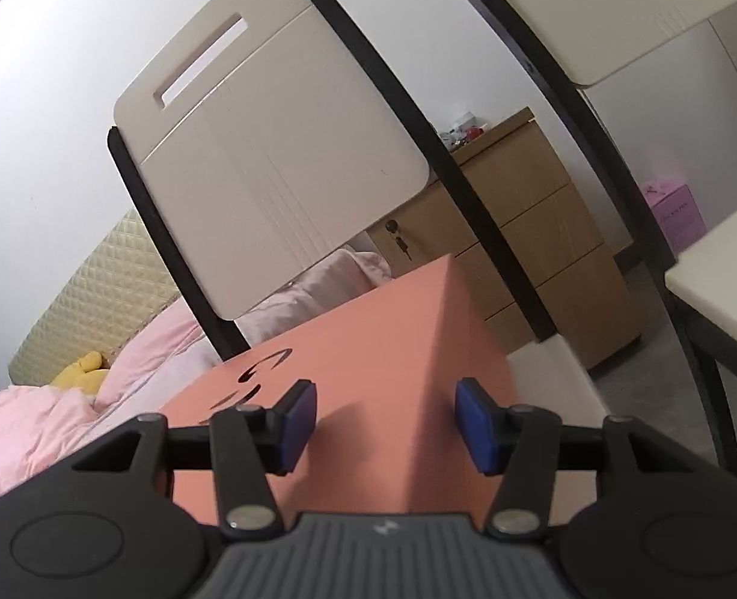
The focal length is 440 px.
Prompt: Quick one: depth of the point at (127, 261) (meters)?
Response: The point at (127, 261) sits about 1.344 m away.

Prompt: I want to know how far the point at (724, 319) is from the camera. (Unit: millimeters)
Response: Somewhere near 244 mm.

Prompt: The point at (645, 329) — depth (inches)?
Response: It's roughly 36.1 in from the lens.

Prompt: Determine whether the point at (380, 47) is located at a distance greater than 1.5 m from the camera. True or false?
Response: false

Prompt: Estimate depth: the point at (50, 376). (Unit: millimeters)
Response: Approximately 1563 mm.

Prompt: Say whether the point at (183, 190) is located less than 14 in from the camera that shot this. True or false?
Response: false

